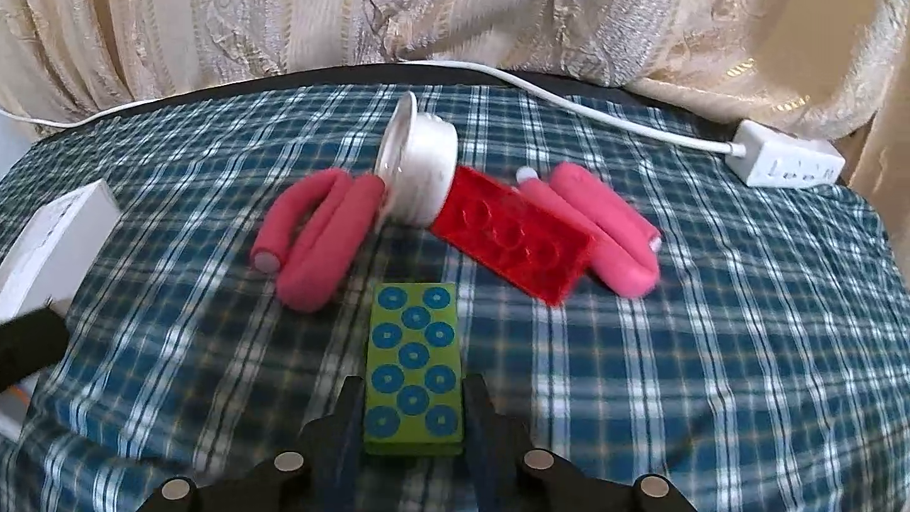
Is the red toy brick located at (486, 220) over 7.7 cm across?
nope
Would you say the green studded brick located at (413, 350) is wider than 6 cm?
nope
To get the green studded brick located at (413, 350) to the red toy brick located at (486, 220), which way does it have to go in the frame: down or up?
up
